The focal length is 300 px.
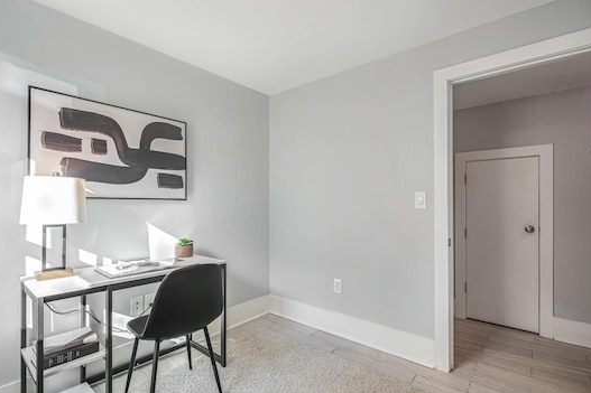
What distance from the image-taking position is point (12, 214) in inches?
66.7

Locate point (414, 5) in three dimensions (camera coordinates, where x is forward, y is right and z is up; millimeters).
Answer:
(1775, 715, 1150)

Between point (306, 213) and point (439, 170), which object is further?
point (306, 213)

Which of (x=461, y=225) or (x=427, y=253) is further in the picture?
(x=461, y=225)

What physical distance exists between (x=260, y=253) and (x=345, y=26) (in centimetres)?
222

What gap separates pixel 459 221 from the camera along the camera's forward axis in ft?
10.8

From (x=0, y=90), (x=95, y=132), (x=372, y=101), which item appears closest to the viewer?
(x=0, y=90)

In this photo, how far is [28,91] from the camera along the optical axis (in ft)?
5.69

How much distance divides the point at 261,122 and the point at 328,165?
918 millimetres

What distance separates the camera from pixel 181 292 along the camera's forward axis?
1.62m

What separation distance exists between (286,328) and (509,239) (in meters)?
2.36

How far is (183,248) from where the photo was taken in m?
2.31

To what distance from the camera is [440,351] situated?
2.13 metres

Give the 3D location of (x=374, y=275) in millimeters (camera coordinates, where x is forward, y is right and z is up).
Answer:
(2523, 665, -669)

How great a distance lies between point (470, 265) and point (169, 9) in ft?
11.6

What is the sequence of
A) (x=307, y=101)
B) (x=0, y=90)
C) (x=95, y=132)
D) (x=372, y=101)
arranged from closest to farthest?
(x=0, y=90) → (x=95, y=132) → (x=372, y=101) → (x=307, y=101)

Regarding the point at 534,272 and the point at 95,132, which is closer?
the point at 95,132

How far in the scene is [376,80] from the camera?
248 cm

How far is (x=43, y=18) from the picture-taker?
5.90ft

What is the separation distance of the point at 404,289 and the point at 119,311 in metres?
2.11

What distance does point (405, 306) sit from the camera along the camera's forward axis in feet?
7.68

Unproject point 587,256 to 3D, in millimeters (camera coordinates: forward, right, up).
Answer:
(2562, 2520, -520)

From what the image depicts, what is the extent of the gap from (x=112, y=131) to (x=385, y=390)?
8.10 ft
